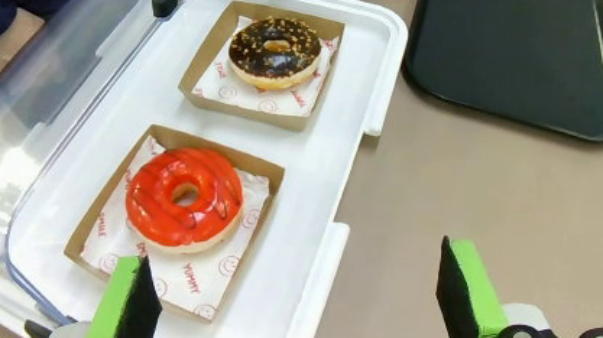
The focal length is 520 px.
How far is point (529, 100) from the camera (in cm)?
51.8
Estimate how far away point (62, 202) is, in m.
0.449
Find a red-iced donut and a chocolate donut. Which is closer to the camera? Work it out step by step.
Red-iced donut: at (174, 226), depth ≈ 39.5 cm
Chocolate donut: at (276, 51), depth ≈ 53.7 cm
Comparison: 39.5 < 53.7
Closer: red-iced donut
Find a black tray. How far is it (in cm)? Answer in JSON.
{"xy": [511, 36], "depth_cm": 58.4}
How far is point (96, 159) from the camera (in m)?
0.480
